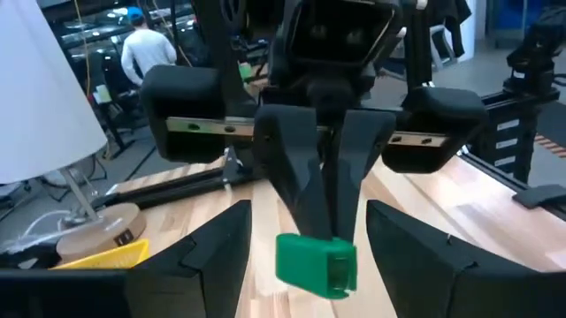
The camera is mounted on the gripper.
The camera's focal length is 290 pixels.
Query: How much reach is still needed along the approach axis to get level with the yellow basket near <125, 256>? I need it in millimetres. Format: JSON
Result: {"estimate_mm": 220}
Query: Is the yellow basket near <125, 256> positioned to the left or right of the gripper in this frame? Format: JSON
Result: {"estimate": "left"}
